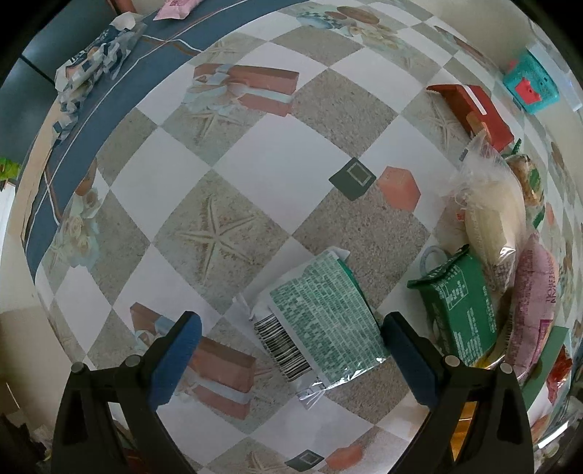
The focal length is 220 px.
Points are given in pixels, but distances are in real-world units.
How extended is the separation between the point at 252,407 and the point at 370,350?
0.084 meters

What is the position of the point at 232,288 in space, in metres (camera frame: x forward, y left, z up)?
(0.122, 0.033, -0.022)

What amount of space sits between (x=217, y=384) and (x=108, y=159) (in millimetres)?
191

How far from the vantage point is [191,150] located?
0.416 ft

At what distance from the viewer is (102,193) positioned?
12.6cm

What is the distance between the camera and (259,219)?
0.124m

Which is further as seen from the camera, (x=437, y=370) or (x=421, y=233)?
(x=421, y=233)

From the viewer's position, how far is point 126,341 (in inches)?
4.65

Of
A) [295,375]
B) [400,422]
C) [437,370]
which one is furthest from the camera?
[400,422]

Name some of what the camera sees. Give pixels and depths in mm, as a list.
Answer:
- green-printed foil pack (321, 317): 97 mm

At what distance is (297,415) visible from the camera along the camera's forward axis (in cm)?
11.5

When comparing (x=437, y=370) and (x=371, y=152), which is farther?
(x=371, y=152)

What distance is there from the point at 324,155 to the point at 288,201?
0.037 metres

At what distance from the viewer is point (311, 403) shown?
0.116 meters

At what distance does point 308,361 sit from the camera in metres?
0.092

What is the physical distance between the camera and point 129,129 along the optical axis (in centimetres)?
12.9

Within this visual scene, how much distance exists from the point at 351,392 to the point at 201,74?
261 millimetres

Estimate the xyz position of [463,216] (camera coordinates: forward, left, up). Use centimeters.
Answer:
(12.3, -12.4, 2.4)
